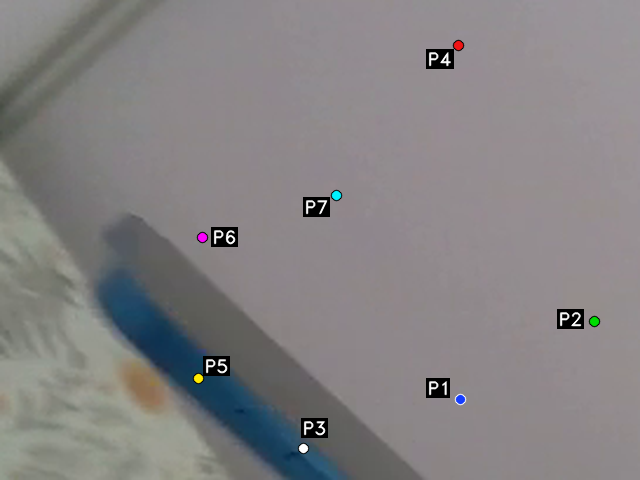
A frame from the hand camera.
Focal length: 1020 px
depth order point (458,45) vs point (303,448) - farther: point (458,45)
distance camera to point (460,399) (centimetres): 79.0
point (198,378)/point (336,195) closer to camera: point (198,378)
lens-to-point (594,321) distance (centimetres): 75.4
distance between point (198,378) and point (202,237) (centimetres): 67.1
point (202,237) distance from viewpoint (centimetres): 83.5
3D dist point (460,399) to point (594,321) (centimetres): 12.1
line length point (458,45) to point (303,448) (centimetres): 62.0
